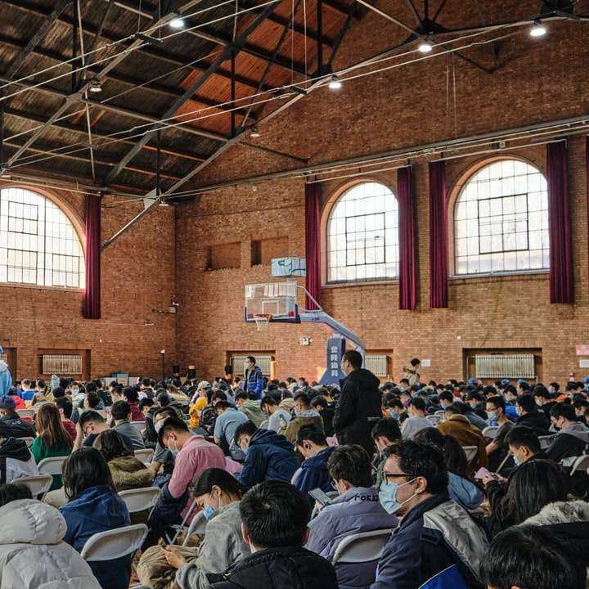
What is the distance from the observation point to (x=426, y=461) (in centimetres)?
334

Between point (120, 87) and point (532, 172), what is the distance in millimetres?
10699

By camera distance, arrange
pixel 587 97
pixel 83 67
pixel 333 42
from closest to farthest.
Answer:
pixel 83 67 < pixel 587 97 < pixel 333 42

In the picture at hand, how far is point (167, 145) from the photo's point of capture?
73.7ft

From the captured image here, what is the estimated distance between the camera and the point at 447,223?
64.7 feet

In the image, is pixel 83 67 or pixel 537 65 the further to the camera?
pixel 537 65

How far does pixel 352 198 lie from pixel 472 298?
15.6 feet

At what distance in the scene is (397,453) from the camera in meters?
3.43

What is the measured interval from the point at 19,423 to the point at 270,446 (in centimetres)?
322

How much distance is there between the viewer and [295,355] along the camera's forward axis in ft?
73.8

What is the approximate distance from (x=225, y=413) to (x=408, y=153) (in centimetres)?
1287

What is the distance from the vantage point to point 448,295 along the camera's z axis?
64.8 ft

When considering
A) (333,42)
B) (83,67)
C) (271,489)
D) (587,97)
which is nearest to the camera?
(271,489)

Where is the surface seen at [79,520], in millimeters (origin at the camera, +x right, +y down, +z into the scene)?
(-1086, 1144, 3770)

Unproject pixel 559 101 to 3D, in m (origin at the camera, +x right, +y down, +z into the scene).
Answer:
(6.42, -4.66, 18.02)

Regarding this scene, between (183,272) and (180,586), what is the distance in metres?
22.4

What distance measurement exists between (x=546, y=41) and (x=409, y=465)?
684 inches

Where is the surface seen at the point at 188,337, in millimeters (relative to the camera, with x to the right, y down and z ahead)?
(-3551, 1439, 24984)

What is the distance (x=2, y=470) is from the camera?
561cm

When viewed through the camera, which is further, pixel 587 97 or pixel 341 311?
pixel 341 311

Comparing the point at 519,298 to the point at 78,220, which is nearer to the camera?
the point at 519,298

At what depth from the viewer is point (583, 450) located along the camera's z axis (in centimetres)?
700

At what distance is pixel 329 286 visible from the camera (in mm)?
21922
